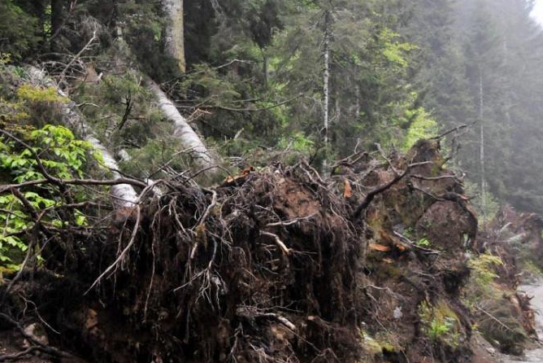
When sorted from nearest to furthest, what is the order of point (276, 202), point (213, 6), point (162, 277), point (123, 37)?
point (162, 277) → point (276, 202) → point (123, 37) → point (213, 6)

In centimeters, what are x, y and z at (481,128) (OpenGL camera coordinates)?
(1769, 448, -4151)

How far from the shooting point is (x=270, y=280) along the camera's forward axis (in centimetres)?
568

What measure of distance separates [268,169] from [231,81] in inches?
250

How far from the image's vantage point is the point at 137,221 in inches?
174

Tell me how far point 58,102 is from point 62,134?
0.78 meters

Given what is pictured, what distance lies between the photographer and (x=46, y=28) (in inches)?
503

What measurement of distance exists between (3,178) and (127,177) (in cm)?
180

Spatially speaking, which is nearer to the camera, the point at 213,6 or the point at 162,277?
the point at 162,277

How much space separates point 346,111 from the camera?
53.9 feet

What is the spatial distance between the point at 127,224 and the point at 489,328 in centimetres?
1244

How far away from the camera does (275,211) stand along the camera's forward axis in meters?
5.82

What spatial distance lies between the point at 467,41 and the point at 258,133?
3819 cm

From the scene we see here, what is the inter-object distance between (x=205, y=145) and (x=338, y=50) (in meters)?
7.75

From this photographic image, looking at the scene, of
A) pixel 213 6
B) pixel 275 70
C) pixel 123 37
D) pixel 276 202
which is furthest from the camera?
pixel 275 70

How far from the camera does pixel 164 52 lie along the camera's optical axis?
11604 mm

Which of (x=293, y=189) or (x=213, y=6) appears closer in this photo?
(x=293, y=189)

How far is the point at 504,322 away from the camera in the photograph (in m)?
14.2

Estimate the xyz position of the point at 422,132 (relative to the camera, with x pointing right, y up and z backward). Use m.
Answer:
(7.08, 2.31, -23.29)

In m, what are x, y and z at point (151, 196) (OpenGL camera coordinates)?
(-1.15, -0.14, -4.92)

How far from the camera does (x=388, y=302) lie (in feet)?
29.8

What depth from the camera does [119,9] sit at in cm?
1075
